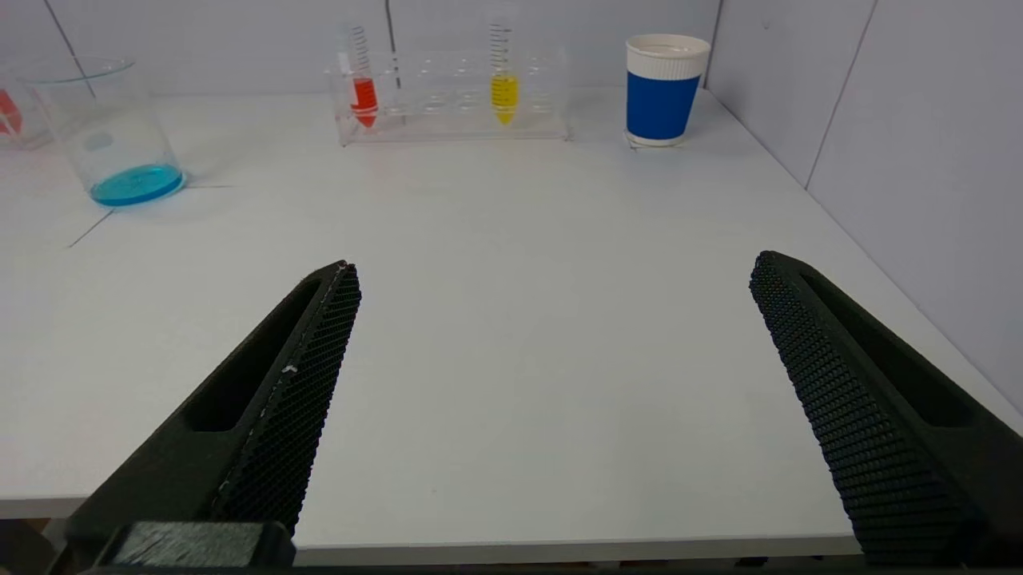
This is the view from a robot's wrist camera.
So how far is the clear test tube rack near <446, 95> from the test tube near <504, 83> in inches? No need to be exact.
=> 3 inches.
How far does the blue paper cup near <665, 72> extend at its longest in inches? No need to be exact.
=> 4 inches.
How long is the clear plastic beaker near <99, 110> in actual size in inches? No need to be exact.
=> 5 inches.
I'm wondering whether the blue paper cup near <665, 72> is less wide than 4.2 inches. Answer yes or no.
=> Yes.
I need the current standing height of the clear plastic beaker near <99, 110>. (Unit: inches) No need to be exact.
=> 4 inches.
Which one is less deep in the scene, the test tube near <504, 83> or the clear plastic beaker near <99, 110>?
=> The clear plastic beaker.
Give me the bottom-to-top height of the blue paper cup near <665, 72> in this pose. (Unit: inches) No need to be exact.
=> 4 inches.
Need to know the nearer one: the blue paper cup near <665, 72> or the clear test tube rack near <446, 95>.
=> The blue paper cup.
